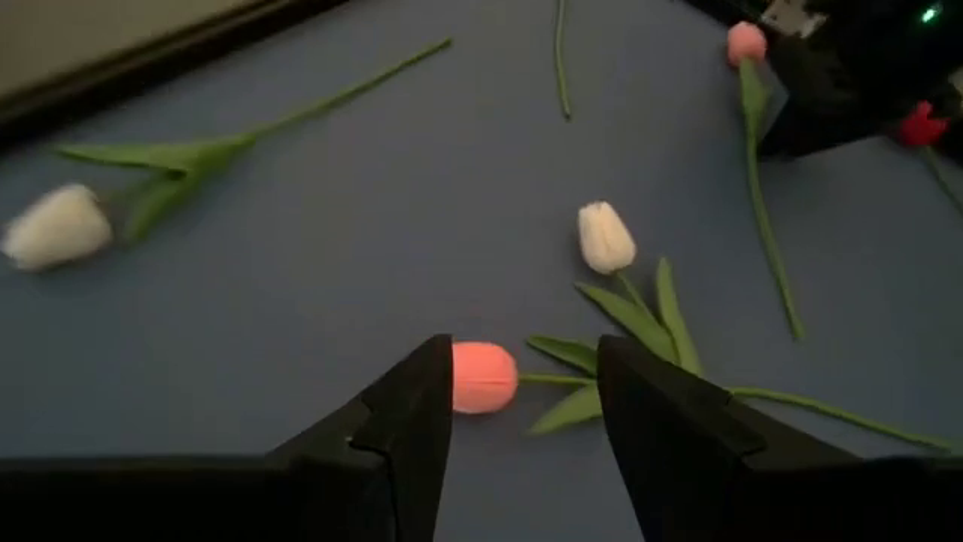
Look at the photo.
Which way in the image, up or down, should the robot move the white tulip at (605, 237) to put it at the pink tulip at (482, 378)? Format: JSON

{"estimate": "down"}

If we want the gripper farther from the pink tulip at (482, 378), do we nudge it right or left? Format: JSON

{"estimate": "right"}

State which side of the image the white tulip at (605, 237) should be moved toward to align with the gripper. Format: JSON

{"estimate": "left"}

